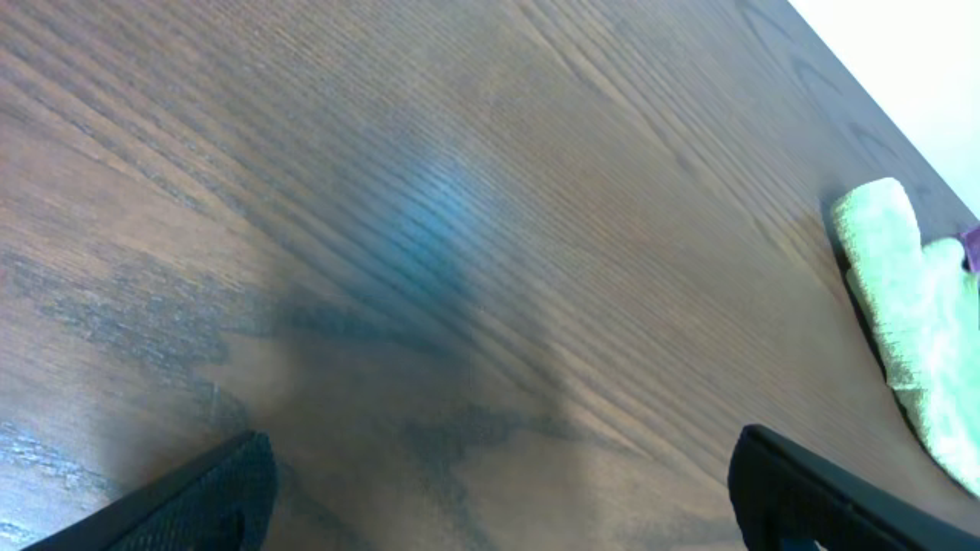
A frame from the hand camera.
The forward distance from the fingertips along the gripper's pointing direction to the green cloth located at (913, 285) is 10.0 in.
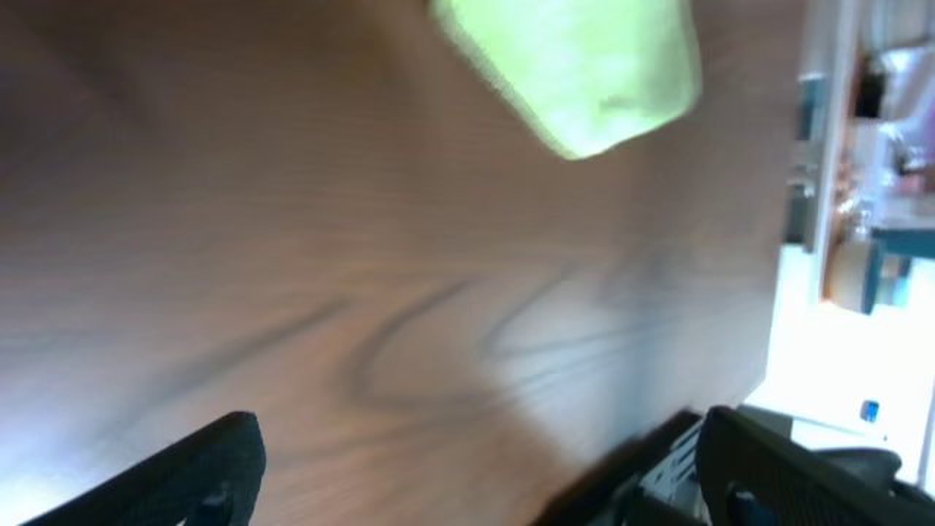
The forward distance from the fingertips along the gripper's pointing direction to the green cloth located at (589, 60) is 11.7 in.
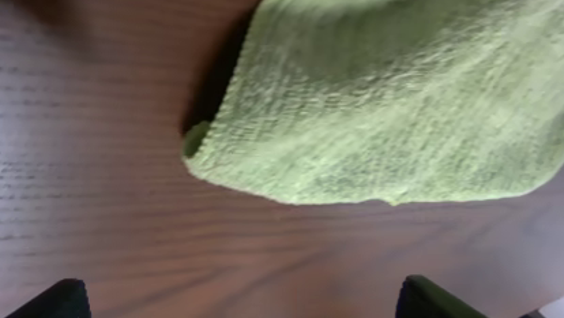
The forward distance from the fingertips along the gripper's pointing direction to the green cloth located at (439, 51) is 3.3 in.
